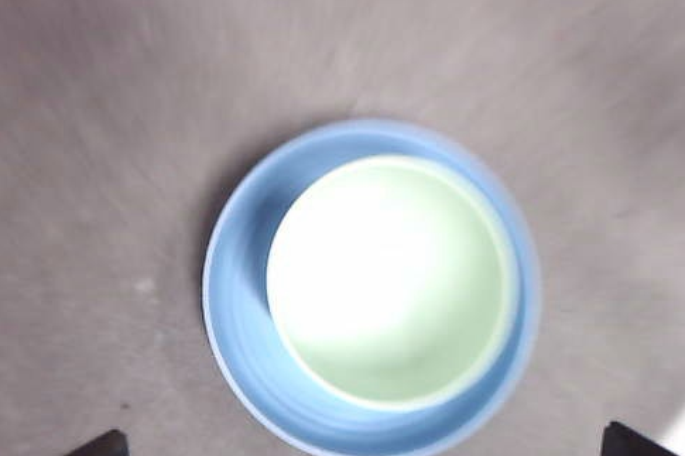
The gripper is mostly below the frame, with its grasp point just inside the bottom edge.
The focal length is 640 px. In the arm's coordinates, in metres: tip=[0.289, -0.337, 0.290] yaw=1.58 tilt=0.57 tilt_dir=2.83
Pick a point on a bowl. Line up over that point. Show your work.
Bowl: pixel (393, 277)
Spot straight below the gripper: (287, 419)
Error right in the picture ≈ 0.065 m
Error up in the picture ≈ 0.085 m
Picture right, in the arm's axes = (cos(yaw), sin(yaw)) = (cos(1.58), sin(1.58)) = (-0.009, 1.000)
Picture up, in the arm's axes = (-sin(yaw), cos(yaw)) = (-1.000, -0.009)
Move = error right · picture right + error up · picture up = 0.065 · (-0.009, 1.000) + 0.085 · (-1.000, -0.009) = (-0.086, 0.064) m
Goal = tip + move = (0.289, -0.337) + (-0.086, 0.064) = (0.203, -0.273) m
Length of the move = √((-0.086)² + 0.064²) = 0.107 m
Lined up before moving (within 0.02 m)? 0.107 ≥ 0.02, so no
